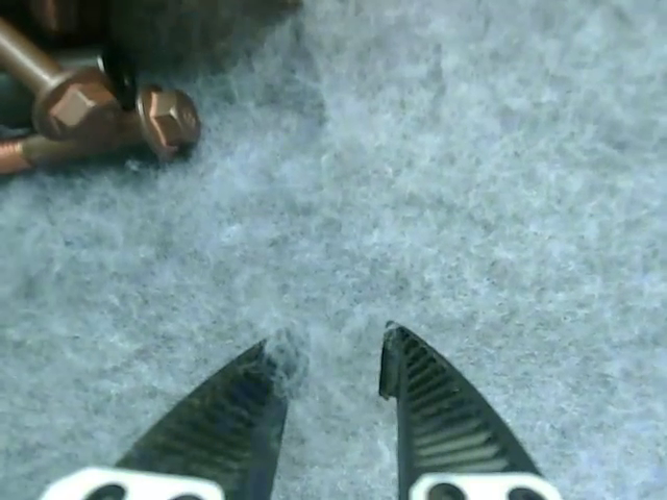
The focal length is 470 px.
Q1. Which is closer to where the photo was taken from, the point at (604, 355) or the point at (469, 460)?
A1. the point at (469, 460)

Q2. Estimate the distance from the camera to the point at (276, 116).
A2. 13.0 cm

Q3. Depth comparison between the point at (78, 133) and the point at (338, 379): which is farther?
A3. the point at (338, 379)

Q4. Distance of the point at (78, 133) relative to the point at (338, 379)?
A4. 9.8 cm

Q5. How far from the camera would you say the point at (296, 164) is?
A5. 13.1 cm

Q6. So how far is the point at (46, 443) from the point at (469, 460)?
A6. 14.0 cm

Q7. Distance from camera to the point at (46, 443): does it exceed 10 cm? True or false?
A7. true

